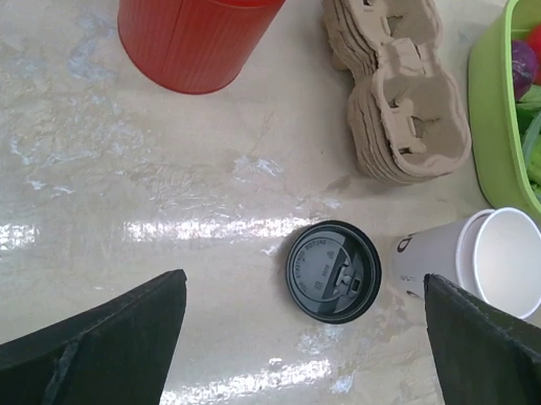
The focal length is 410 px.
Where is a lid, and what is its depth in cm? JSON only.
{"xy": [334, 268], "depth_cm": 38.1}
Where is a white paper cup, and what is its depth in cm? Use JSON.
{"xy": [492, 252], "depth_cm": 34.4}
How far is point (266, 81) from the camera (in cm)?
38.1
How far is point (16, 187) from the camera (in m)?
0.279
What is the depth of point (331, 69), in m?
0.417
